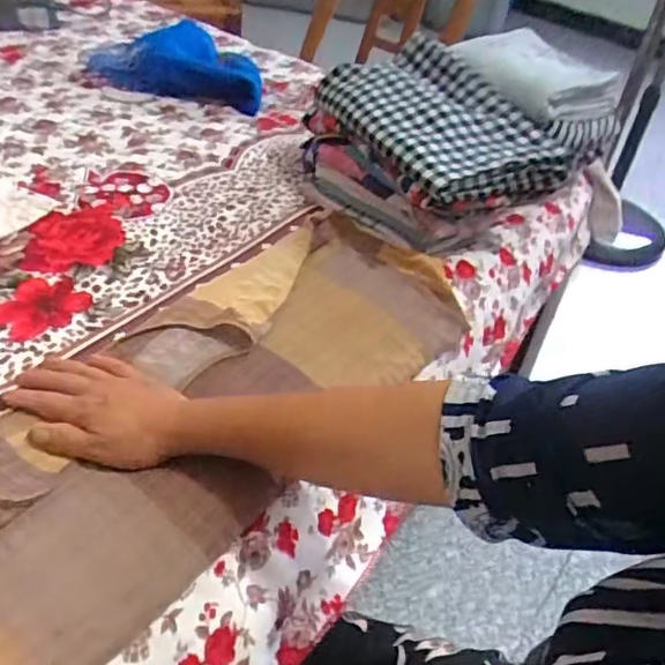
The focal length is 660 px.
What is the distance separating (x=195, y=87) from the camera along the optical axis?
0.949m

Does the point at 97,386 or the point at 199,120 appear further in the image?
the point at 199,120

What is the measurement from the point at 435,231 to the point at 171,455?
0.351 m

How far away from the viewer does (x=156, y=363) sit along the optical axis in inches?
21.62

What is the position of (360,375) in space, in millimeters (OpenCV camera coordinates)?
(24, 37, 560)

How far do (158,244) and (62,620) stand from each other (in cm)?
40.1

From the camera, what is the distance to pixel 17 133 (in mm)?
824

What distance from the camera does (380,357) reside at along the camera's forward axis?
578 millimetres

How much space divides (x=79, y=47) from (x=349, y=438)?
89.4cm

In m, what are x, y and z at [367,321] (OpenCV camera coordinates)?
(0.032, -0.010, 0.605)

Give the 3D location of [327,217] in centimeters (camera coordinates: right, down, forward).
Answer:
(-0.6, -12.5, 71.7)

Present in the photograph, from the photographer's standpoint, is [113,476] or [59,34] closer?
[113,476]

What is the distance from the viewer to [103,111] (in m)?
0.902

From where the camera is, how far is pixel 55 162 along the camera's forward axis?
0.796m

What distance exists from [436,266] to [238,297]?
21.1cm

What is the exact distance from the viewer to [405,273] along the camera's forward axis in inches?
26.01

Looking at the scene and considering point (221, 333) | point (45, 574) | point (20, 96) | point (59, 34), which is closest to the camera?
point (45, 574)

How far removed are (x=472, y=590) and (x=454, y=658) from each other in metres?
0.498

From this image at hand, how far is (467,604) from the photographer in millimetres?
947

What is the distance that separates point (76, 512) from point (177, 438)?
8.0 centimetres

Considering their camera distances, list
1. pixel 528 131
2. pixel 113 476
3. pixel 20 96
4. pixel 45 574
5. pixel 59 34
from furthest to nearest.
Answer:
pixel 59 34, pixel 20 96, pixel 528 131, pixel 113 476, pixel 45 574

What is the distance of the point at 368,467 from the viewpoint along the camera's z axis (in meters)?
0.416
